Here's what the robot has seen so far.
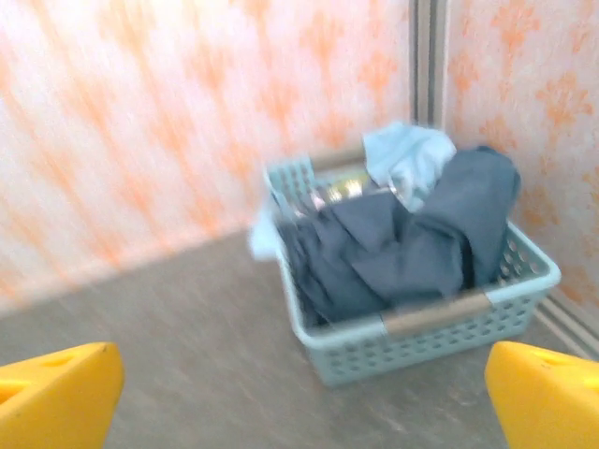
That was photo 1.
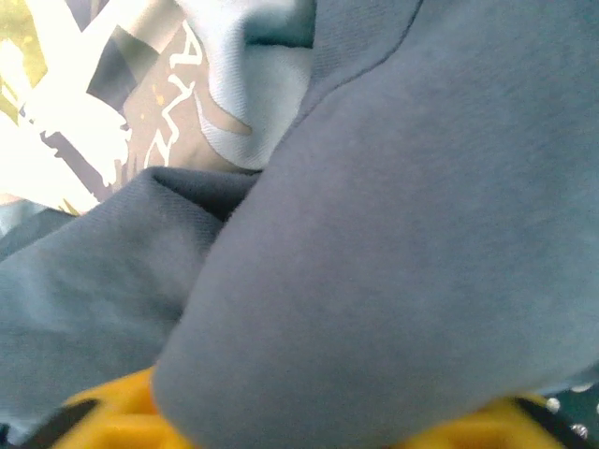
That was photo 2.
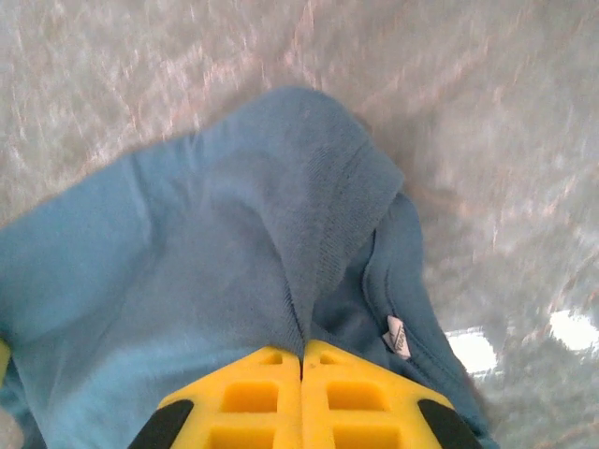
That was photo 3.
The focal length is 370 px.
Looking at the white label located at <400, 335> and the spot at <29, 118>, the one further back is the spot at <29, 118>.
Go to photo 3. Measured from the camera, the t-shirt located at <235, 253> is 6.3 inches away.
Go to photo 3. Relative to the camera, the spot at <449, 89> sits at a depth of 5.7 inches.
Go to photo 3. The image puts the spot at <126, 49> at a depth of 7.0 inches.
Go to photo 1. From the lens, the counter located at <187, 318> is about 16.5 inches away.
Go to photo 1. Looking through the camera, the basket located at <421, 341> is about 11.8 inches away.
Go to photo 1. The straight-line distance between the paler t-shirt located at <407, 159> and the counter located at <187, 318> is 12.9 inches.
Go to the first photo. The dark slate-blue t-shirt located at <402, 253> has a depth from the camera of 12.0 inches.
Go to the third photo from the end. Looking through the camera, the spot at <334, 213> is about 14.2 inches away.
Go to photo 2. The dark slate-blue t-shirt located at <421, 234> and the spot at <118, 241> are 3.0 inches apart.
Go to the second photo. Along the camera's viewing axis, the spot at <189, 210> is 3.4 inches out.
